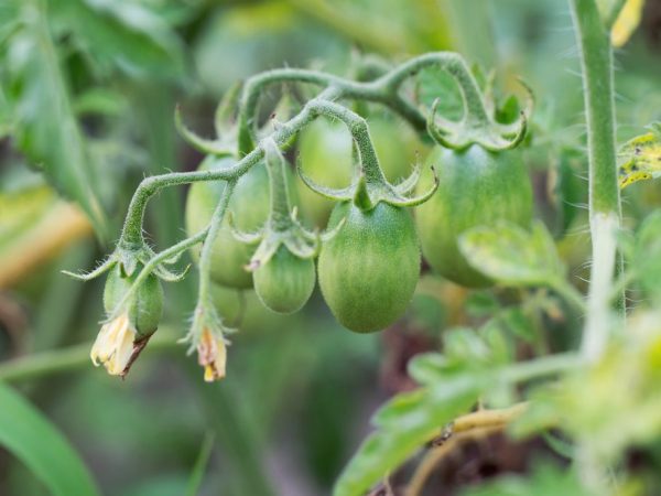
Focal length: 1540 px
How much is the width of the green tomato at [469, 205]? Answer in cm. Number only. 3.1
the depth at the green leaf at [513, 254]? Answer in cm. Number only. 32.3
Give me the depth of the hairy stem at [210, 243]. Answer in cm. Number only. 35.6
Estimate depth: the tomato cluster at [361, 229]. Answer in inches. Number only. 15.1
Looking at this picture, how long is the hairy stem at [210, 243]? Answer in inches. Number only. 1.1
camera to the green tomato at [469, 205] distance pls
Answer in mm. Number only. 409
